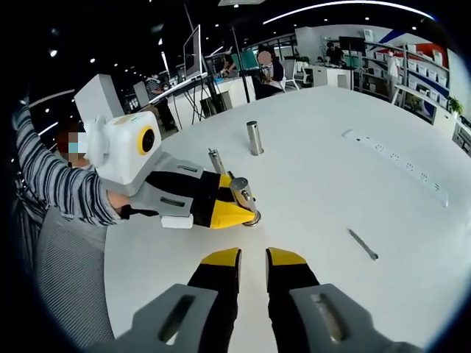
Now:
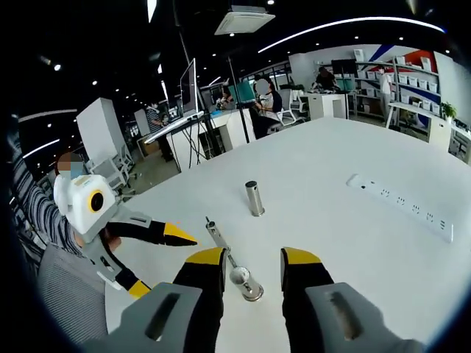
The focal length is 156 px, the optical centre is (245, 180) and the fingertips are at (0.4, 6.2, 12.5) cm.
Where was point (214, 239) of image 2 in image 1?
[214, 165]
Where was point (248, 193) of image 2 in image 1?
[249, 133]
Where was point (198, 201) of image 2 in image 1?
[201, 147]
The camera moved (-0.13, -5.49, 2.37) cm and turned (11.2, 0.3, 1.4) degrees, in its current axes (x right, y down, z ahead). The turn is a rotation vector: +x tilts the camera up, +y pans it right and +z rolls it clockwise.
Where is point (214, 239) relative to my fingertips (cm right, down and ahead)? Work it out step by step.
Match in image 1: (214, 165)
Lens distortion: too large to triangulate
Estimated depth ~ 20.1 cm
Right of the camera ~ -4.2 cm
Down from the camera ~ 8.1 cm
Offset = (right, down, depth) - fingertips = (-4.2, 8.1, 20.1) - (0.4, 6.2, 12.5) = (-4.6, 1.9, 7.6) cm
If I closed now, would that point be between the fingertips? no
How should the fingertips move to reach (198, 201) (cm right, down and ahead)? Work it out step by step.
Match in image 1: (201, 147)
Lens distortion: too large to triangulate
Estimated depth ~ 35.7 cm
Right of the camera ~ -11.2 cm
Down from the camera ~ 5.1 cm
Offset = (right, down, depth) - fingertips = (-11.2, 5.1, 35.7) - (0.4, 6.2, 12.5) = (-11.6, -1.1, 23.2) cm
If I closed now, would that point be between the fingertips? no
